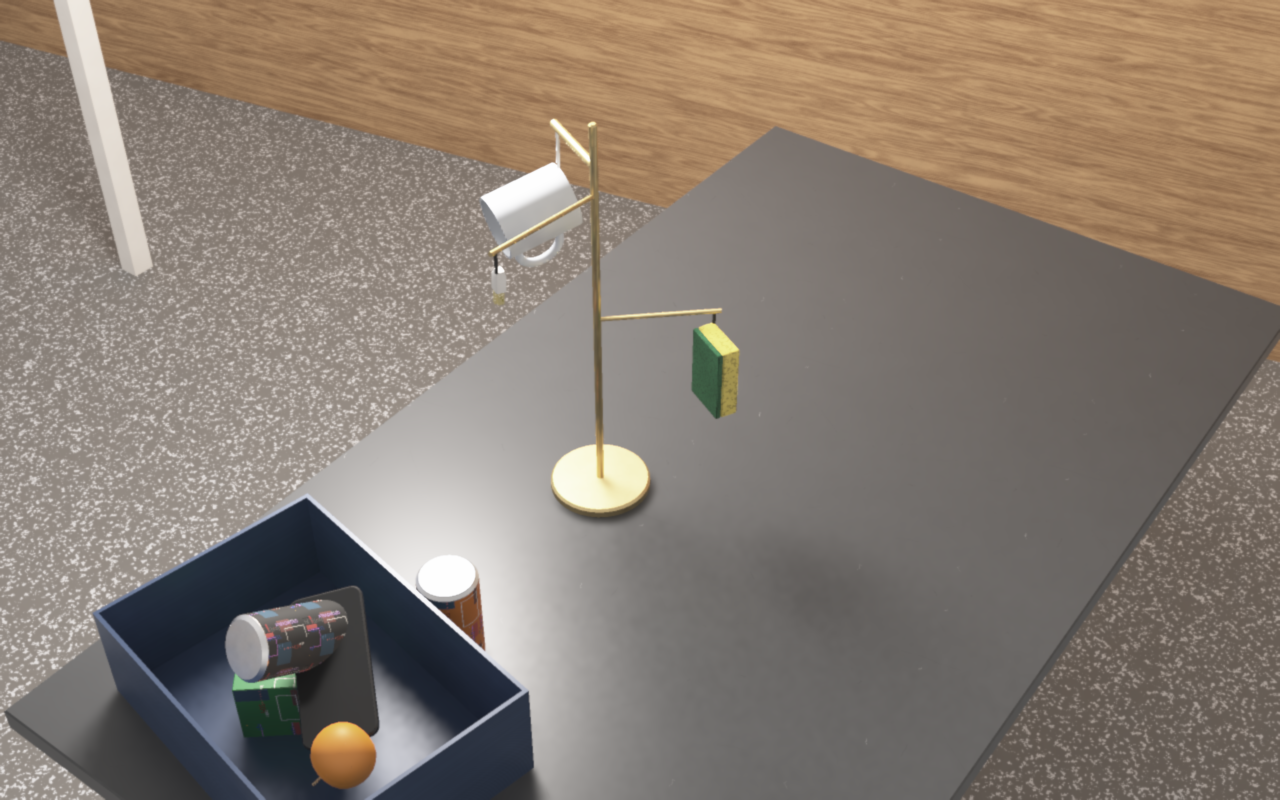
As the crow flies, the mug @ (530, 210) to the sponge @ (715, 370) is 0.3 m.
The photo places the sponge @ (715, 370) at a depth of 1.7 m.
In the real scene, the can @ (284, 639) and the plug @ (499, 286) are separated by 0.4 m, point to point.
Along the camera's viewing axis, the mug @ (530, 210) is 1.7 m out.
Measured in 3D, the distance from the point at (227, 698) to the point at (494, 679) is 0.3 m.
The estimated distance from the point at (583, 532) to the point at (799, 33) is 2.0 m.
